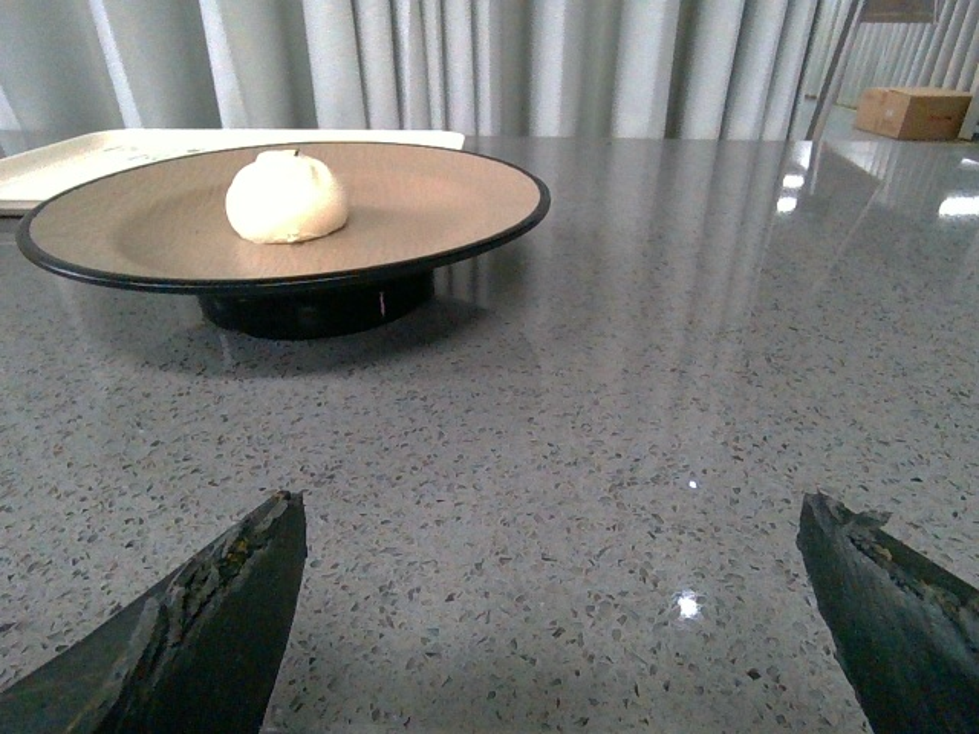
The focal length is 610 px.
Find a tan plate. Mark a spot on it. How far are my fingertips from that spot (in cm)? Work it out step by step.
Where the fingertips would meet: at (537, 511), depth: about 10.0 cm
Tan plate: at (147, 228), depth: about 28.1 cm
Forward = object depth - fingertip depth = 28.1 - 10.0 = 18.1 cm
Right of the fingertips: about -16.7 cm
Down from the fingertips: about -9.0 cm
Total distance = sqrt(forward^2 + right^2 + down^2) = sqrt(18.1^2 + (-16.7)^2 + (-9.0)^2) = 26.2 cm
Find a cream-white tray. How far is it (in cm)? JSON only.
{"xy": [46, 172], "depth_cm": 50.3}
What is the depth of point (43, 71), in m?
0.685
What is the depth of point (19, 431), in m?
0.196
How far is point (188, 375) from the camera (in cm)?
22.7
